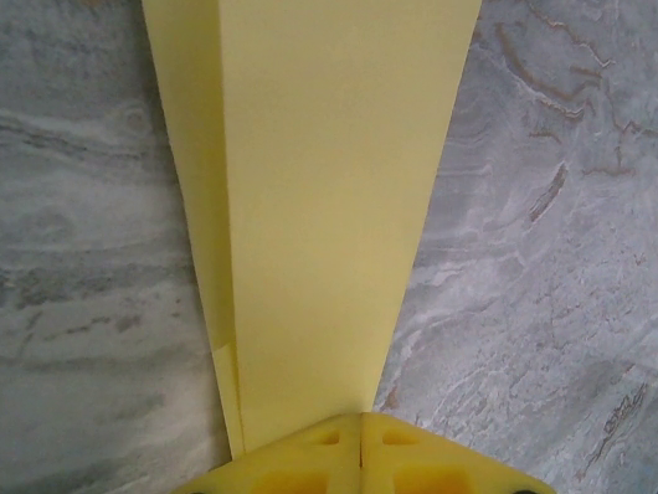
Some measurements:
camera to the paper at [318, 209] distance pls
Approximately 2.8 in
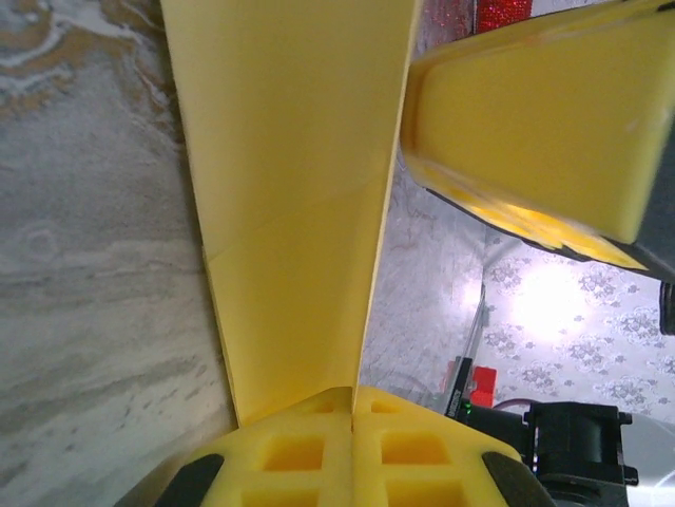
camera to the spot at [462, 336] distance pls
Approximately 17.4 in
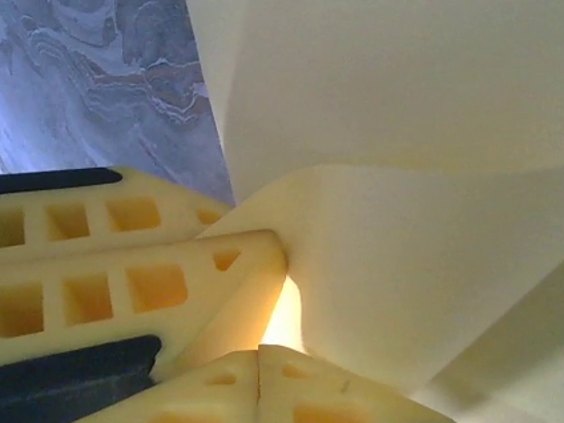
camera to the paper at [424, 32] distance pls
Approximately 2.9 in
